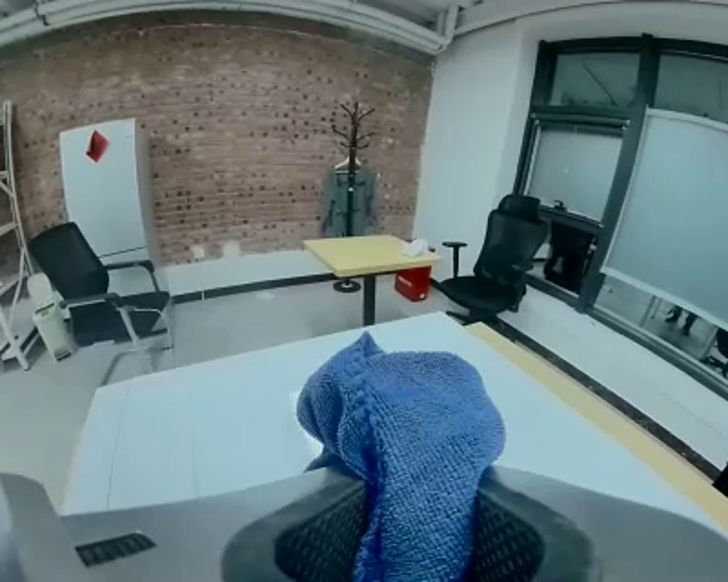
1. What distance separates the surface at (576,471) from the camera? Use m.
Maybe 0.265 metres.
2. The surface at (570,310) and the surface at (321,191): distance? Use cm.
It's about 259.6 centimetres.
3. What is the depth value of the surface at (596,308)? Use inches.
That's 71.1 inches.
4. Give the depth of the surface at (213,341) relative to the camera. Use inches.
82.6 inches or so.
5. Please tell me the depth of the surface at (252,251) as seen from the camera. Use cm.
It's 275.2 centimetres away.
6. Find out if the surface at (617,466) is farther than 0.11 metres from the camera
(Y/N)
Y
